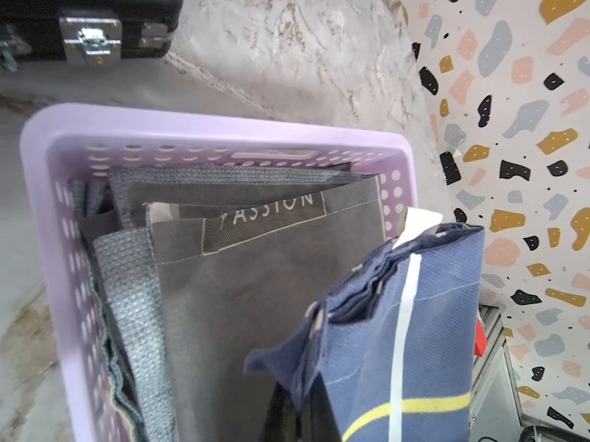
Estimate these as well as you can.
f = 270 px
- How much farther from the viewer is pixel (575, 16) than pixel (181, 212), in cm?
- 16.9 cm
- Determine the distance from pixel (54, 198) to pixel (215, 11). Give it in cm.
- 19.6 cm
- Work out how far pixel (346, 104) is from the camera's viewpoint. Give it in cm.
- 30.8 cm
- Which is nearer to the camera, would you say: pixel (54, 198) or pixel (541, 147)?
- Pixel (54, 198)
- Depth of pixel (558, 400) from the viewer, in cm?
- 51.2 cm
